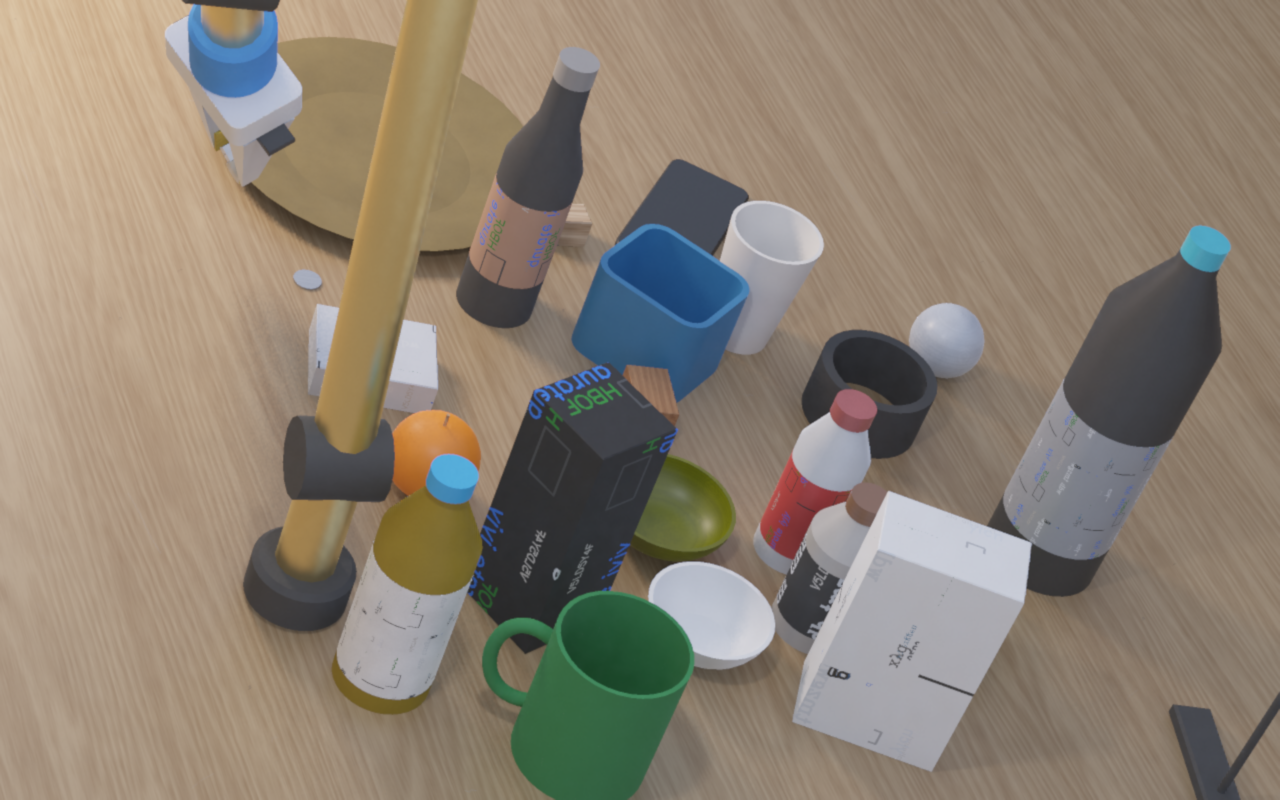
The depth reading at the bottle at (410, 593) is one hundred eighty-five centimetres.
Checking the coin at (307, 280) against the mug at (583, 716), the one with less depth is the mug.
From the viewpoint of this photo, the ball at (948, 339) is two hundred thirty-two centimetres away.
